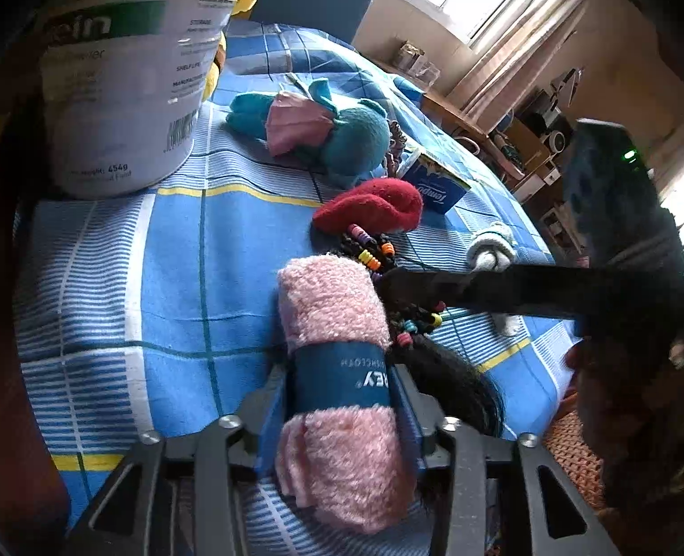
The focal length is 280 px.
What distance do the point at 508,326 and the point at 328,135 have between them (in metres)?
0.242

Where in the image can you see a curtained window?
(489, 12)

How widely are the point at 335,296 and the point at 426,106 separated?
960mm

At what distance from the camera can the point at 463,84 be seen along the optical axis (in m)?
1.173

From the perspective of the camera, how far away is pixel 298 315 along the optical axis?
0.112m

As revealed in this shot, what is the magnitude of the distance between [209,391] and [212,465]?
5.2cm

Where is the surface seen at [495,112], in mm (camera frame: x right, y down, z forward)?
(901, -998, 1224)

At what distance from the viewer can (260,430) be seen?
0.224 feet

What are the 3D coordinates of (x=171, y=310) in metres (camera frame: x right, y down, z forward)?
(-0.080, 0.014, 0.110)

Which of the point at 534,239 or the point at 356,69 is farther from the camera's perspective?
the point at 534,239

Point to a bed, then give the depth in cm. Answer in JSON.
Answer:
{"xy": [118, 272], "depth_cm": 10.4}

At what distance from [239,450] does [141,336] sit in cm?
7.0

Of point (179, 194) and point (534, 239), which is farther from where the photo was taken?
point (534, 239)

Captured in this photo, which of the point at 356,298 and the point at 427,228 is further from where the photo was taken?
the point at 427,228

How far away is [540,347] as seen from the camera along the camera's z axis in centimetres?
25.8

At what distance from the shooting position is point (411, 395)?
0.287 ft

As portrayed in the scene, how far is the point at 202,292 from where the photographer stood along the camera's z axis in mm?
124

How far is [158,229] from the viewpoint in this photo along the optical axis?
13.0 cm

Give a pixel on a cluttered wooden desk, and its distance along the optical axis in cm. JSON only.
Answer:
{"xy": [452, 114], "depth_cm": 85.5}

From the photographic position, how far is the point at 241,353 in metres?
0.116
